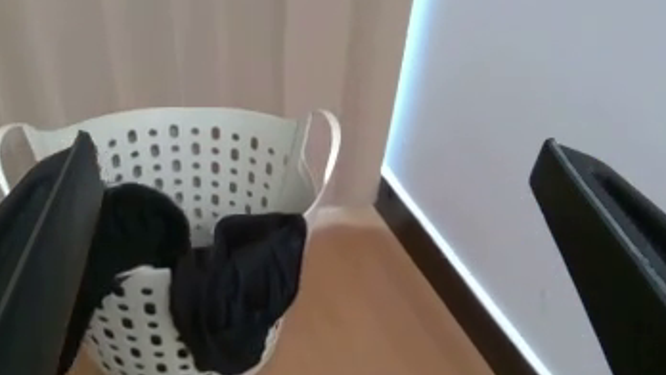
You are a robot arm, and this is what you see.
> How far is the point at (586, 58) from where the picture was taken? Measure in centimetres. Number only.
76.1
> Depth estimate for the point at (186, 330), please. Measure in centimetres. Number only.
68.3
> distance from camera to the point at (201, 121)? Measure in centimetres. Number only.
99.8
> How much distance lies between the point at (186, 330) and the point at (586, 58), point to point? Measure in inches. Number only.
22.1
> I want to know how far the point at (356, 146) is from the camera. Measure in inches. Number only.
46.6
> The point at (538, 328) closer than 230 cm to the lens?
yes
